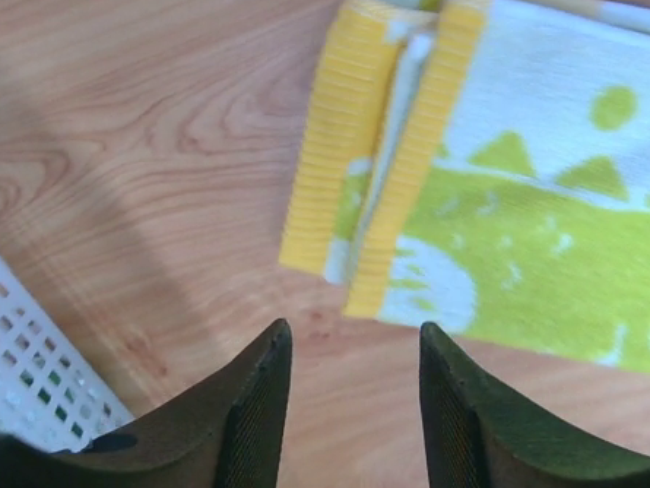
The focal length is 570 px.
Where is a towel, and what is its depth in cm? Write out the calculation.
Pixel: (593, 193)
Endpoints: (577, 358), (643, 34)
Size in pixels = √((643 - 577)² + (358 - 34)²) = 331 px
Physical size ≈ 12.5 cm
Depth = focal length · physical size / size in pixels = 570 · 12.5 / 331 = 21.5 cm
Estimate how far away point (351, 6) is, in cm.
18.7
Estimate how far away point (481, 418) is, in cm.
8.6
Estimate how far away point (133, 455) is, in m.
0.067
